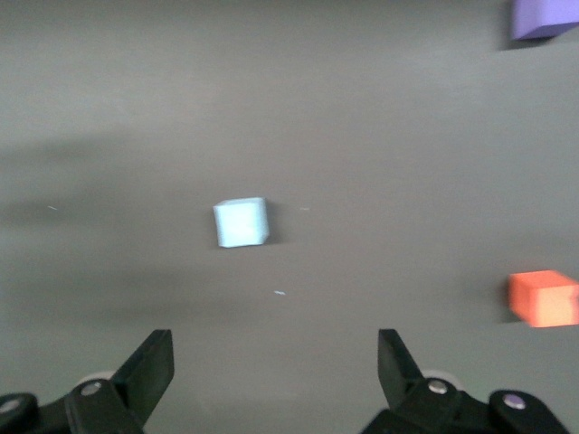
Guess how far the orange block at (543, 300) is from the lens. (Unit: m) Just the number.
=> 0.510
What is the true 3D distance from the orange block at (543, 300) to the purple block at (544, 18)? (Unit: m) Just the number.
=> 0.385
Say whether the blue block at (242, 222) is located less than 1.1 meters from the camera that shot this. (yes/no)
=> Yes.
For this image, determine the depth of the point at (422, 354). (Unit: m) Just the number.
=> 0.601
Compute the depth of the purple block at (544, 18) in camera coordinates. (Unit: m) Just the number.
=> 0.442
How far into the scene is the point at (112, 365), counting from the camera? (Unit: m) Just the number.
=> 0.644
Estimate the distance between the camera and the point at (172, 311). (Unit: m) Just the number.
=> 0.615
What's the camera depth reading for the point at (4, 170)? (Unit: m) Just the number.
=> 0.584
